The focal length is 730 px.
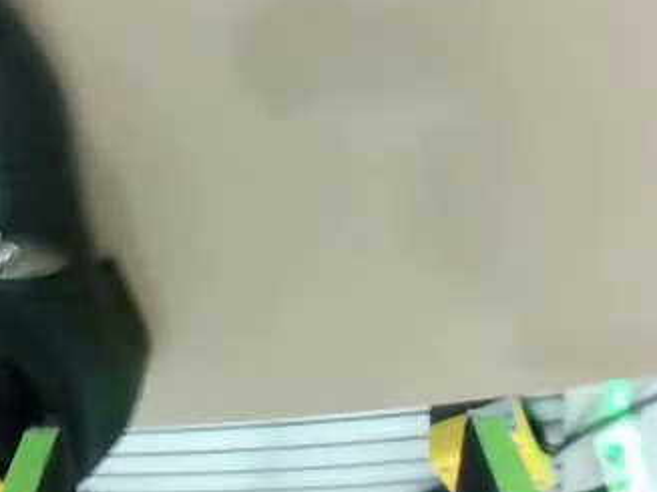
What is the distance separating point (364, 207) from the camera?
303mm

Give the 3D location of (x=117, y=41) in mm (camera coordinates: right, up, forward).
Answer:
(-80, 79, 267)

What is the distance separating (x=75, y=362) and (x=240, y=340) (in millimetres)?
100

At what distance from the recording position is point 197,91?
0.28 meters

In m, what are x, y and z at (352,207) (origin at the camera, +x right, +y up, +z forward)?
(0.010, 0.016, 0.303)

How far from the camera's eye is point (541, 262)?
0.31m

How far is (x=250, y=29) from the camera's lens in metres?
0.26

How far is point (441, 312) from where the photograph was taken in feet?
1.09

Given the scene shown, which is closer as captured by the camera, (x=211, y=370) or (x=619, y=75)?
(x=619, y=75)

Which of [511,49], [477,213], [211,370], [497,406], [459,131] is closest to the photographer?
[511,49]

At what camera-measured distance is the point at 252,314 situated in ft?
1.12

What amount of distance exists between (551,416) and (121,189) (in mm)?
394

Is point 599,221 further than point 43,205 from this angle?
Yes

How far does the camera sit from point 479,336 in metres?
0.34

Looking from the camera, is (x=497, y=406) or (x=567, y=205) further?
(x=497, y=406)

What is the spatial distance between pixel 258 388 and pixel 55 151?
16.5 cm

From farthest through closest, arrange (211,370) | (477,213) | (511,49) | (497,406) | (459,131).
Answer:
(497,406)
(211,370)
(477,213)
(459,131)
(511,49)

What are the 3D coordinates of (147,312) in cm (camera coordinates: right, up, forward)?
(-8.7, -3.2, 34.7)

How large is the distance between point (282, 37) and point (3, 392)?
179mm

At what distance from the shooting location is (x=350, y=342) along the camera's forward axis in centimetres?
34.7

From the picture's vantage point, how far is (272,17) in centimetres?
25.8

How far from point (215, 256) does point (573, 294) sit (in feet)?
0.53
